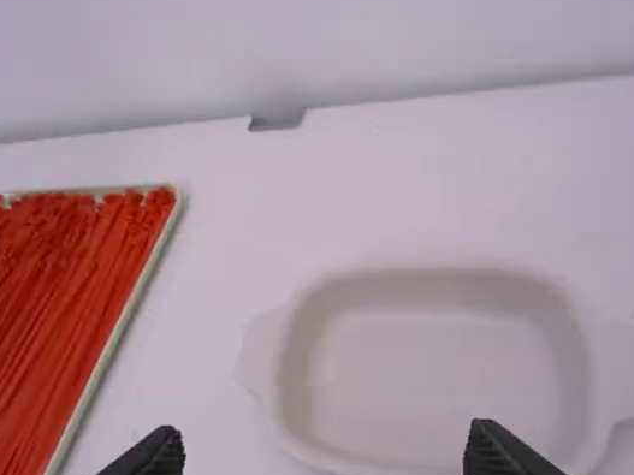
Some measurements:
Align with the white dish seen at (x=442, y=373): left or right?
Right.
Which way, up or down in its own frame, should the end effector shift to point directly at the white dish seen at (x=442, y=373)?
Down.
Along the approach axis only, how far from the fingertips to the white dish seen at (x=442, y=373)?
18.6 cm.
